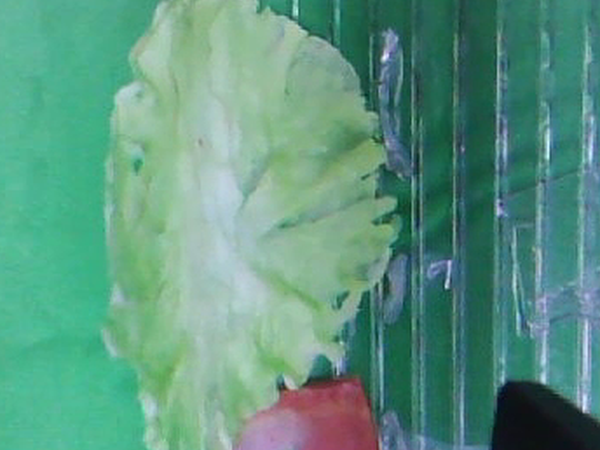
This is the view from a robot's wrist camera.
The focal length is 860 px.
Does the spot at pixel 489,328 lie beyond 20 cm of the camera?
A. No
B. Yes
B. Yes
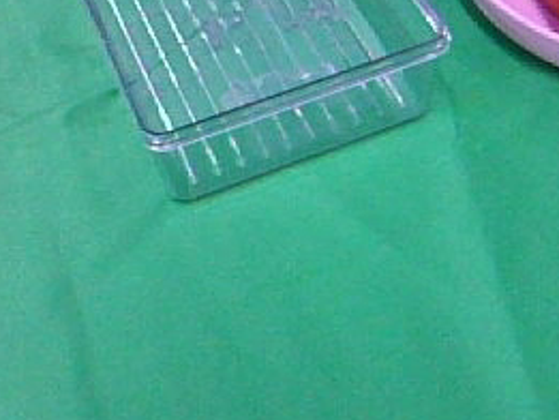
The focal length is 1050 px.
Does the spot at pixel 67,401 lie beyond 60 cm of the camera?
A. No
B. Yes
A. No
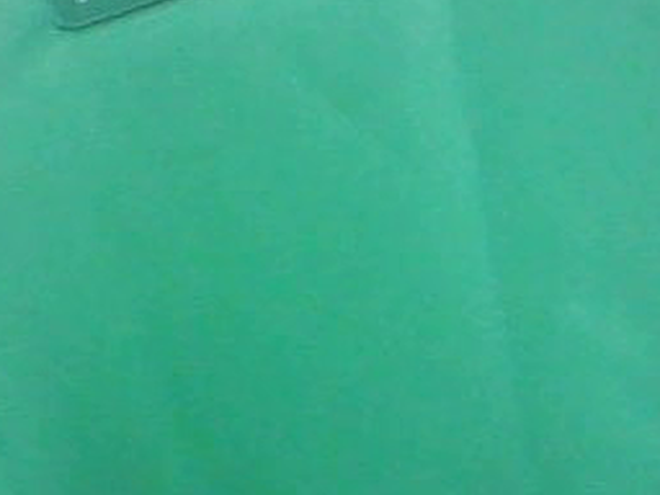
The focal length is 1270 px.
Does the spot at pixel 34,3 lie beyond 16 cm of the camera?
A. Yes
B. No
A. Yes
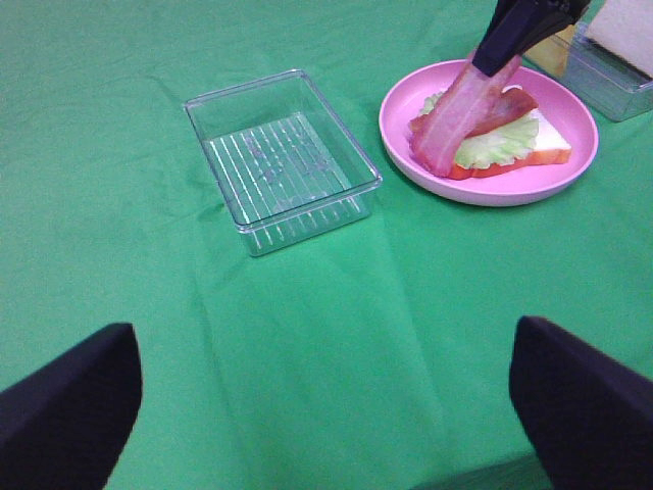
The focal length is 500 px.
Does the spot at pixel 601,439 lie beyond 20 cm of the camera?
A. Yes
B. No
B. No
